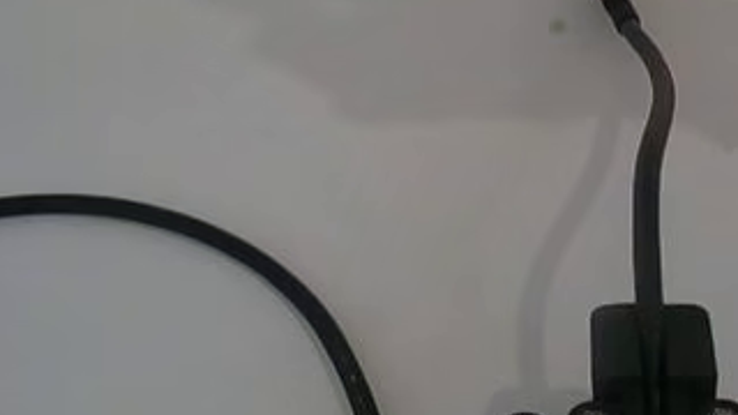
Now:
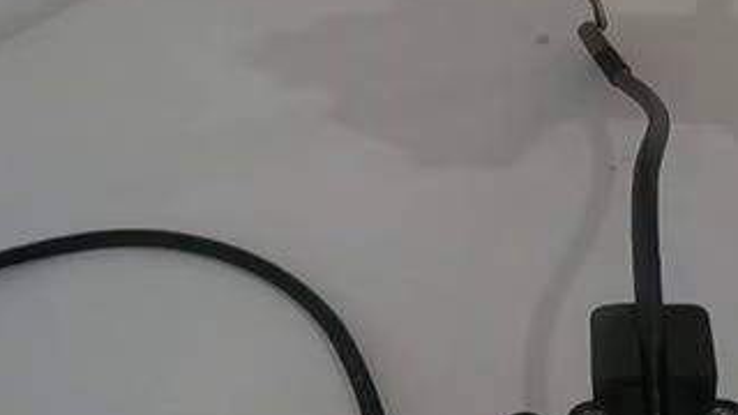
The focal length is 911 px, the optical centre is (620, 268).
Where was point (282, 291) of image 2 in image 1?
[262, 273]
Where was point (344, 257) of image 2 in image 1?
[336, 241]
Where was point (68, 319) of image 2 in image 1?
[8, 279]
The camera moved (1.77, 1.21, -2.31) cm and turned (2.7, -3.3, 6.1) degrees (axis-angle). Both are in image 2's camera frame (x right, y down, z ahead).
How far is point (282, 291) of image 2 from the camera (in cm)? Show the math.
In image 1: (262, 273)
Lens distortion: small
Corrected for the turn = (262, 273) rotated by (-2.7, 3.3, -6.1) degrees = (325, 350)
Parallax in y = 350 − 291 = 59 px
Pixels from centre = 350 − 268 = 82 px
Depth = (focal length × move down − pixels from centre × move ahead) ÷ parallax = (911 × 1.21 − 82 × (-2.31)) ÷ 59 = (1102.31 − (-189.42)) ÷ 59 = 1291.73 ÷ 59 = 21.9 cm
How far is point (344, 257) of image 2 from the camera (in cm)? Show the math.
In image 1: (336, 241)
Lens distortion: small
Corrected for the turn = (336, 241) rotated by (-2.7, 3.3, -6.1) degrees = (393, 311)
Parallax in y = 311 − 257 = 54 px
Pixels from centre = 311 − 268 = 43 px
Depth = (focal length × move down − pixels from centre × move ahead) ÷ parallax = (911 × 1.21 − 43 × (-2.31)) ÷ 54 = (1102.31 − (-99.33)) ÷ 54 = 1201.64 ÷ 54 = 22.3 cm
